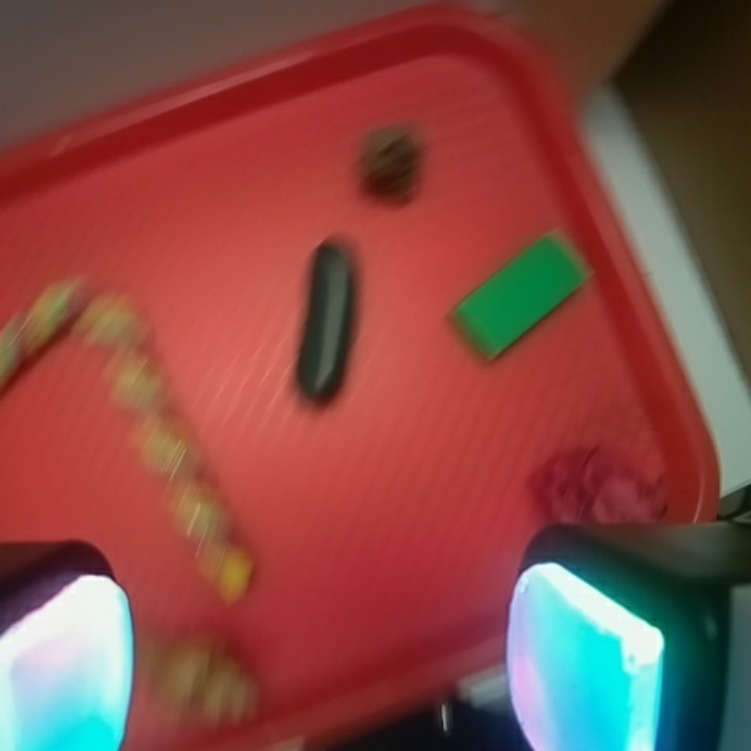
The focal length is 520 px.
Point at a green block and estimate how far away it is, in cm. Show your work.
Location: (519, 295)
Endpoints: (466, 339), (575, 251)
Apparent span = √((575 - 466)² + (339 - 251)²) = 140 px
True span ≈ 6.8 cm
Distance = focal length × true span / apparent span = 520 × 6.8 / 140 = 25.3 cm
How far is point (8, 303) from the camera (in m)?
0.26
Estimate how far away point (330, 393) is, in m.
0.25
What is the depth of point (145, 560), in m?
0.24
